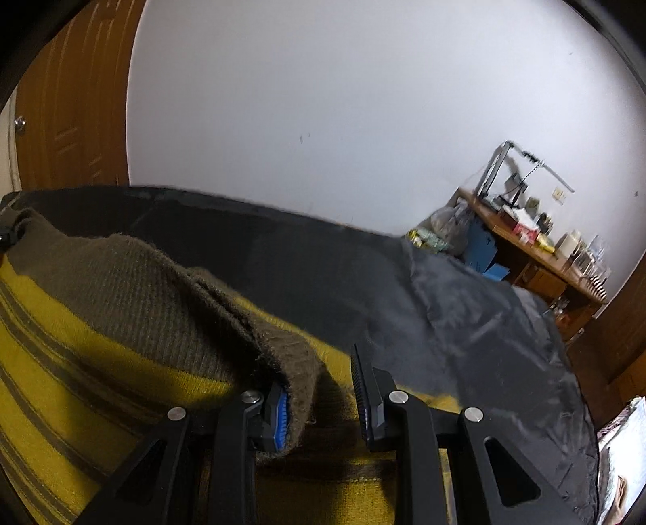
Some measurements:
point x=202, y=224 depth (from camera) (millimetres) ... 286
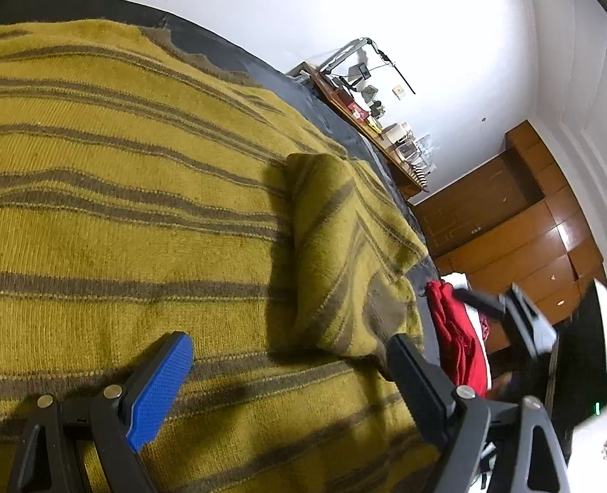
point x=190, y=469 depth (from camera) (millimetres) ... 76
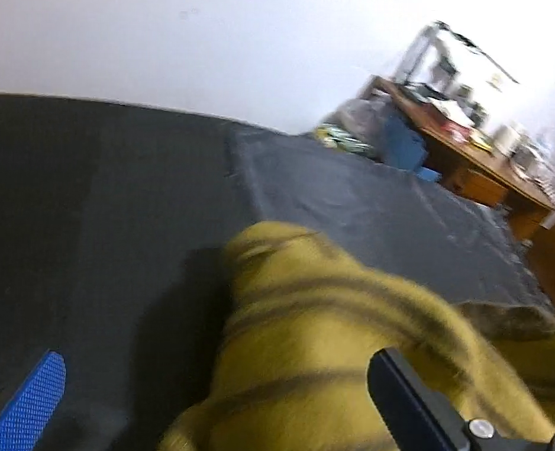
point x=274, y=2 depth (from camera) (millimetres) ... 1332
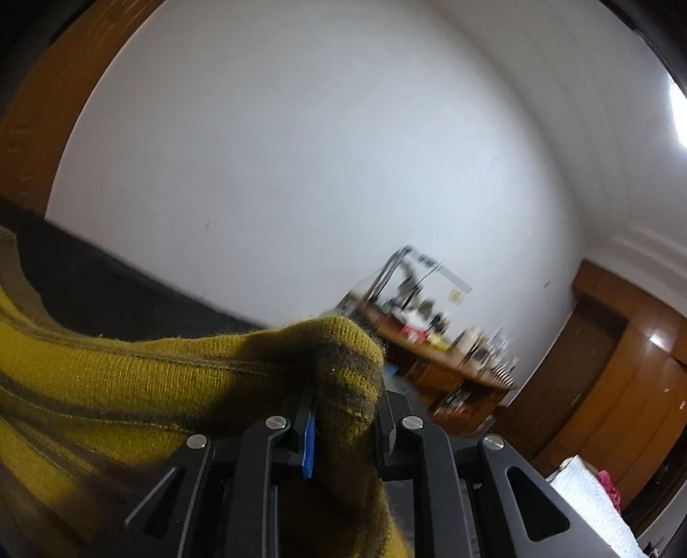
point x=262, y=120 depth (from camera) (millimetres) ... 1102
